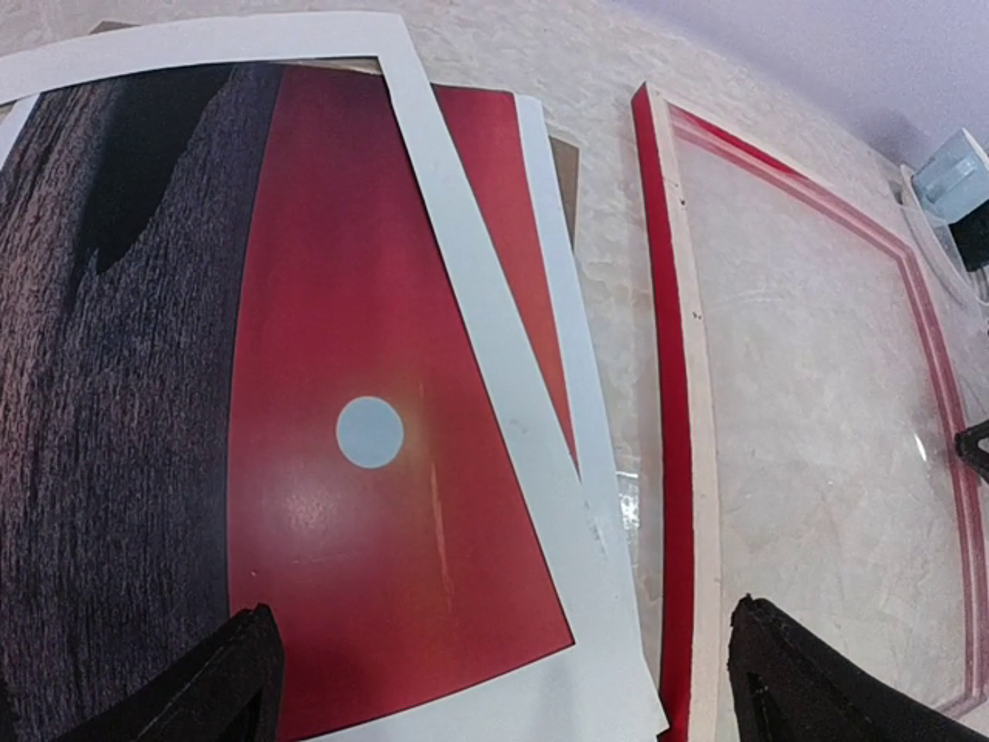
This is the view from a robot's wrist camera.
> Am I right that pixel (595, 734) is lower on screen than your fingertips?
yes
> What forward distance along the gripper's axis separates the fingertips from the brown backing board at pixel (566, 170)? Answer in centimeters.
23.9
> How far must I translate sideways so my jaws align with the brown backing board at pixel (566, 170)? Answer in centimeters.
3.8 to the right
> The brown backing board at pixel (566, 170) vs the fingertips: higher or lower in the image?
higher
